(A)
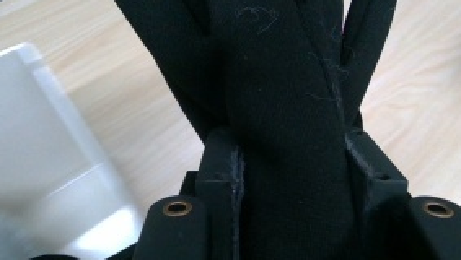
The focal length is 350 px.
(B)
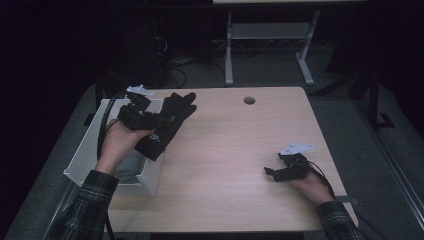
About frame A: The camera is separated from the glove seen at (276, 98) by 9 centimetres.
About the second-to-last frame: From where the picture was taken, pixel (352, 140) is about 9 centimetres away.
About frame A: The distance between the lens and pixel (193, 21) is 10 centimetres.
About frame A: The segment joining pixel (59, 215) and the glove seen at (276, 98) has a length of 26 centimetres.
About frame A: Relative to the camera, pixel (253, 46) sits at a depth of 9 centimetres.
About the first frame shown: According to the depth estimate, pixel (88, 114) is 33 centimetres from the camera.
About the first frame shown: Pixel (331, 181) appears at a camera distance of 8 centimetres.
